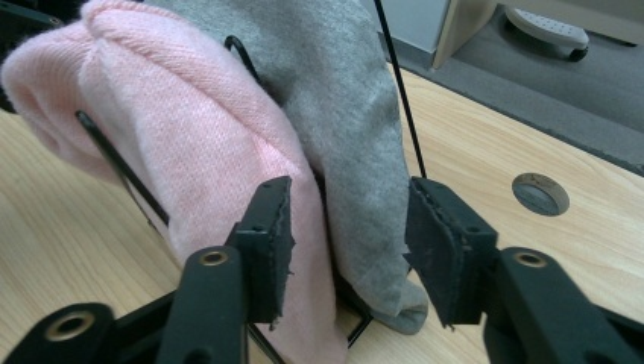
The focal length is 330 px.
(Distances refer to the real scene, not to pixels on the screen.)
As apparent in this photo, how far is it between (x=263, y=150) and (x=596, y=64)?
6.062ft

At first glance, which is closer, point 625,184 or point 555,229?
point 555,229

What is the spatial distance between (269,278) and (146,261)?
0.24 meters

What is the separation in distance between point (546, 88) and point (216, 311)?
5.335 feet

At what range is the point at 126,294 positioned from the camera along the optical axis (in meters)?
0.25

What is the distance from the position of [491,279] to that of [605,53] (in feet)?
6.42

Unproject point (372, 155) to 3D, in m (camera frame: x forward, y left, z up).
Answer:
(0.129, -0.020, 0.010)

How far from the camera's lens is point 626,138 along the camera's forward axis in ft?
3.79

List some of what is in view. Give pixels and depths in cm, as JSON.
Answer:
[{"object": "pink cloth", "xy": [189, 152], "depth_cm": 11.1}]

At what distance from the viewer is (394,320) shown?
230 mm

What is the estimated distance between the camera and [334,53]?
120 millimetres

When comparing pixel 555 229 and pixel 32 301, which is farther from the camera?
pixel 555 229

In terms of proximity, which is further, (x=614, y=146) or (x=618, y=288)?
(x=614, y=146)

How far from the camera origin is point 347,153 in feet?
0.42

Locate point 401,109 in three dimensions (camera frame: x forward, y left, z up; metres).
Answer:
(0.377, -0.092, 0.082)

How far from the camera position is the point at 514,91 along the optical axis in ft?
4.33

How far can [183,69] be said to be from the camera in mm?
109

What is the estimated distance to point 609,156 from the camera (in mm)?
1108
